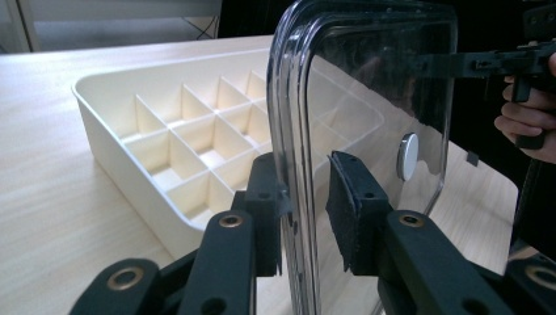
Locate the tray and estimate the distance from the camera (centimeters). It may not be in the frame, in which case answer "n/a".
column 163, row 131, 26.7 centimeters
Does the point at column 206, row 193 appear deeper in the image than the point at column 67, row 292? Return a boolean.
True
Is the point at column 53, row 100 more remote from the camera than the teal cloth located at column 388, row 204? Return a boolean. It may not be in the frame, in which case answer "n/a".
n/a
